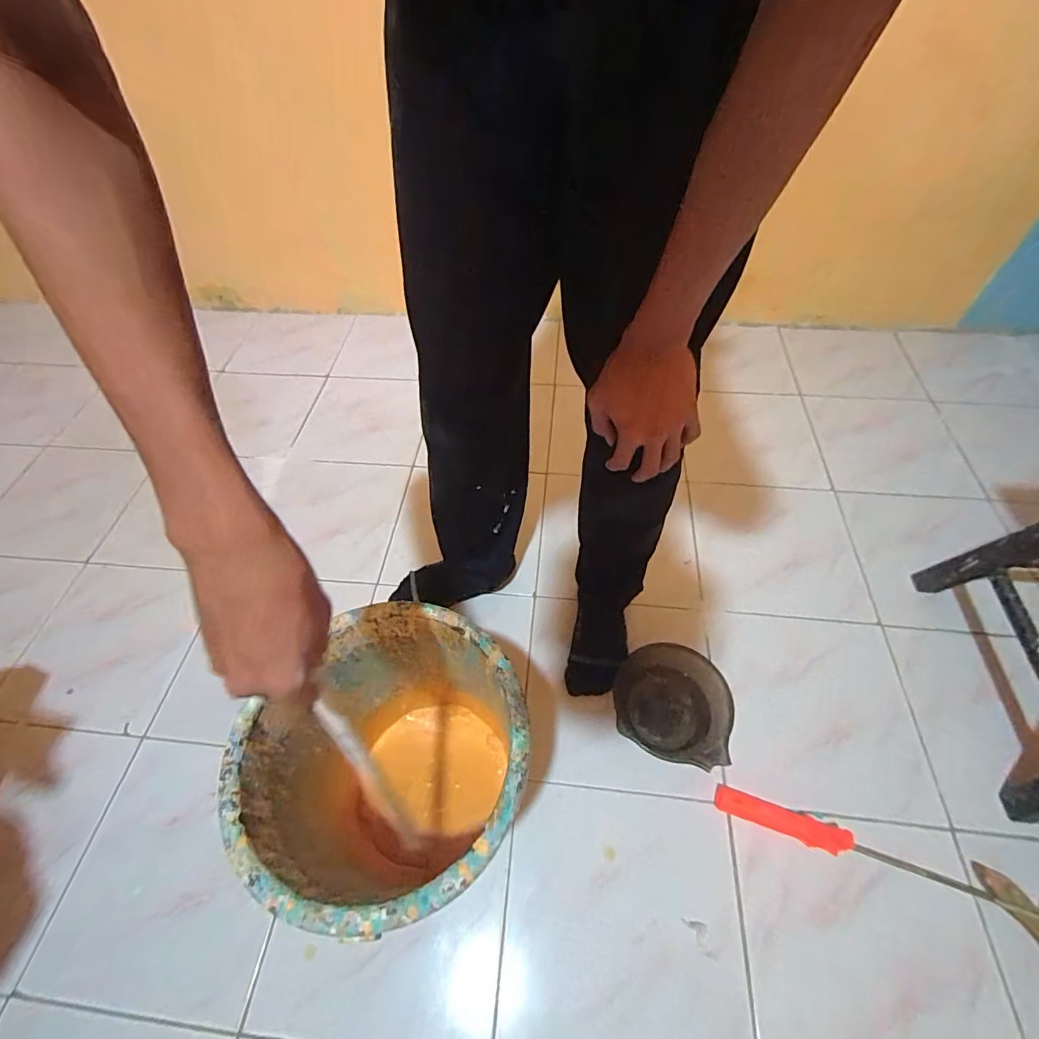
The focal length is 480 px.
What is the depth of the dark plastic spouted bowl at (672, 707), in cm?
74.6
